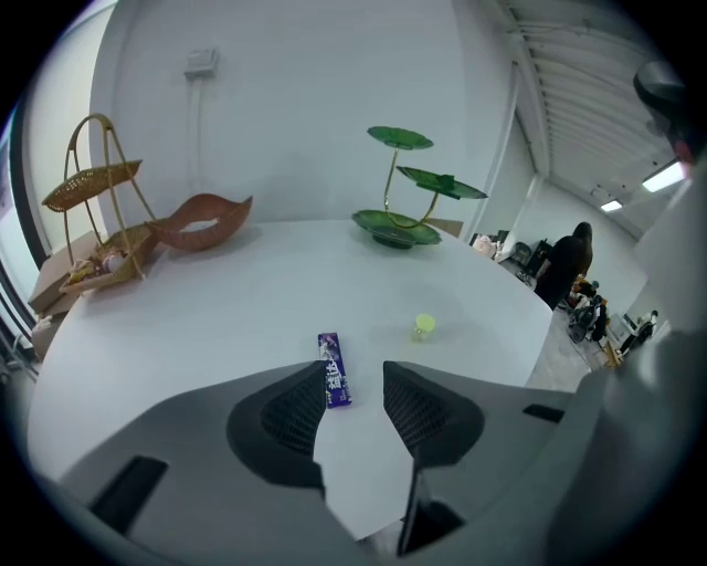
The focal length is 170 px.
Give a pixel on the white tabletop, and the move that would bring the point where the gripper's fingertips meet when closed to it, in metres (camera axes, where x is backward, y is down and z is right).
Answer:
(220, 297), offset (-0.092, -0.029, -0.206)

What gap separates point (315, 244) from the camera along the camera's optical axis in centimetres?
36.5

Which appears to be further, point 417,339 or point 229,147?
point 229,147

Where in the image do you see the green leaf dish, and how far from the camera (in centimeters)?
(394,231), 46.9 centimeters

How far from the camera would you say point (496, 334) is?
8.69 inches

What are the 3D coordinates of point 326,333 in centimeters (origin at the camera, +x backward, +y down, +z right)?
(-17.8, 5.8, -3.3)

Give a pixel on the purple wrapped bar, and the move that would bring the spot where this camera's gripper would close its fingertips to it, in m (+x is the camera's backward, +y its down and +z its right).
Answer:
(333,371), offset (-0.035, 0.033, -0.030)

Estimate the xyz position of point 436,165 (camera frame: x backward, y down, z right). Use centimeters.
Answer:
(-77.0, -65.1, 45.0)

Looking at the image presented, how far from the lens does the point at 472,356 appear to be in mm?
186

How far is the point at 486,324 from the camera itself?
23.7cm

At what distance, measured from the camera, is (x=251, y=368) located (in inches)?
5.53

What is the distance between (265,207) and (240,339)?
501 millimetres

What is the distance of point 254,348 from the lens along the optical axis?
0.158 meters

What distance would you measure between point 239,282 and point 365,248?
0.271 meters

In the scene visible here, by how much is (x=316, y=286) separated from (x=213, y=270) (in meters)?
0.195

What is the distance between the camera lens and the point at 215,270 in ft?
0.804

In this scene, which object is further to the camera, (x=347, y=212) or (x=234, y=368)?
(x=347, y=212)

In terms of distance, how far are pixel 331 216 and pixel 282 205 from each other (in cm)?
20.5

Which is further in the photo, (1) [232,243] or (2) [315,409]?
(1) [232,243]

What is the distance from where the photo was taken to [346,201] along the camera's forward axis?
65.1cm
